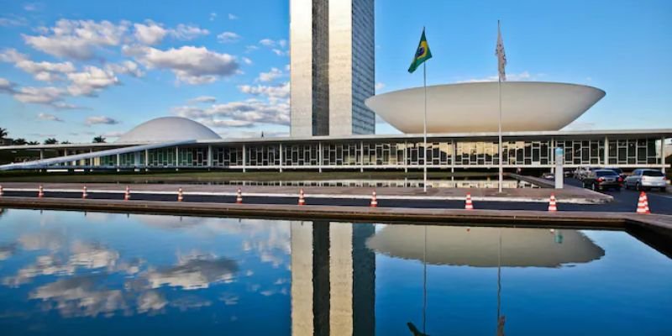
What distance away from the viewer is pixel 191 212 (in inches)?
794

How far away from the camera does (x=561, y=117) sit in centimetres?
6388

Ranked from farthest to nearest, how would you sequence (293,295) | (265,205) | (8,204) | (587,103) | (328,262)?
(587,103), (8,204), (265,205), (328,262), (293,295)

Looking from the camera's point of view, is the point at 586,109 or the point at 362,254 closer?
the point at 362,254

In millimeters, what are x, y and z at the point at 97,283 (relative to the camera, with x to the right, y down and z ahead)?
(-4688, 2274, 9359)

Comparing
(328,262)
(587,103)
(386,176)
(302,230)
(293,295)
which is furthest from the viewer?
(587,103)

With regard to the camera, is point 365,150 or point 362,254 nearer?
point 362,254

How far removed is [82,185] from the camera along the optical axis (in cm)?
3625

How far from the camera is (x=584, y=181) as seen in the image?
1405 inches

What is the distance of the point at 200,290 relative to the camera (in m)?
8.91

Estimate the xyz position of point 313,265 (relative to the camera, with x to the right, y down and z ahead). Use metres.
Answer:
(-0.51, 2.23, 10.84)

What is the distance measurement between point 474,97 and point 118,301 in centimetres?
5582

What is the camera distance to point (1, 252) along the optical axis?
12352 mm

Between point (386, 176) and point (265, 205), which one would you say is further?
point (386, 176)

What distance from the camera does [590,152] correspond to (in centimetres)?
5728

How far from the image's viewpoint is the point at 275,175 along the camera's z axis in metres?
52.8

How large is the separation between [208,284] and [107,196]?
1960 cm

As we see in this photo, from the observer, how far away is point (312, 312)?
8.02m

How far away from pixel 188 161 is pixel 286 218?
59.8 metres

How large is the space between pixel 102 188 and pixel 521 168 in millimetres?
49134

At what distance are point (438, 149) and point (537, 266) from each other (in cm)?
5277

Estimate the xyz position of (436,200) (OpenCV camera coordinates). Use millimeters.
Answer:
(4823, 1554, 22844)

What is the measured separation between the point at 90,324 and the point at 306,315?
3.30m
